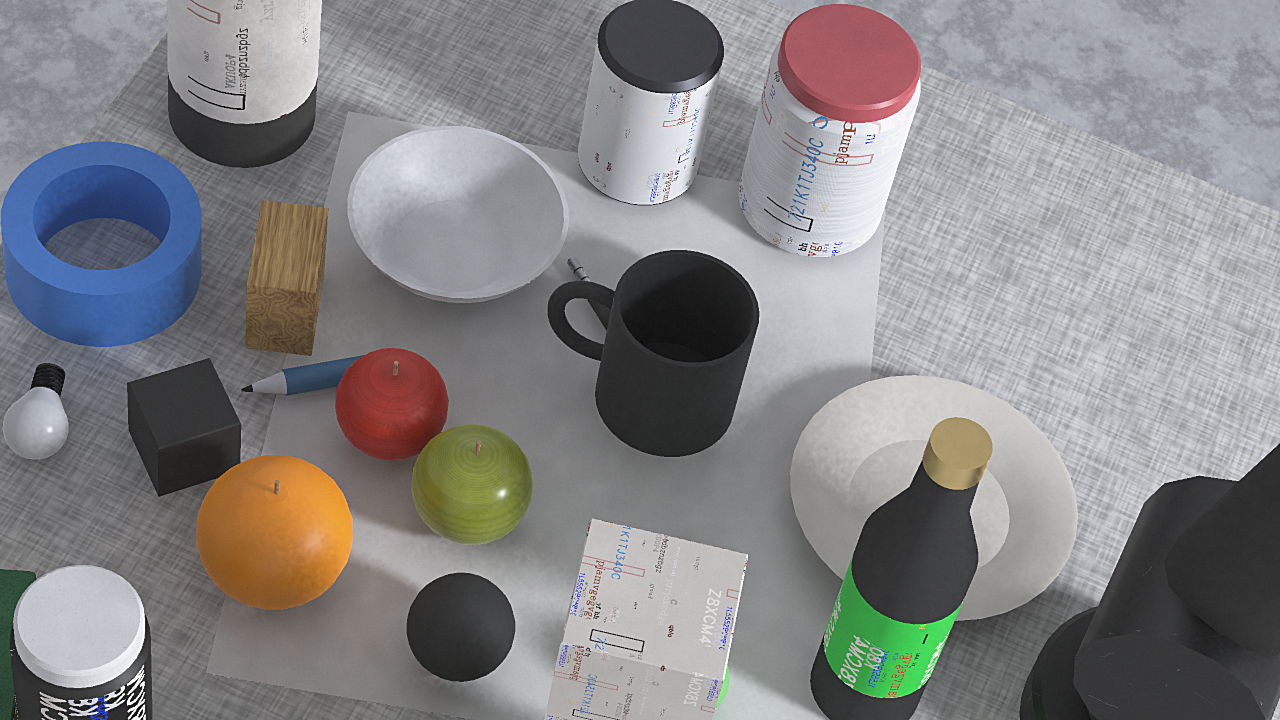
Along the viewing direction, how far away is the ball near (460, 627) (feet)? Answer: It's 4.6 ft away.
distance from camera to the point at (521, 258) (feet)? Answer: Maybe 5.3 ft.
How much distance separates the camera from the block near (286, 278) (feet)? Answer: About 5.0 ft from the camera.
depth from camera for the mug near (676, 326)
(Unit: feet) Answer: The depth is 5.2 ft.
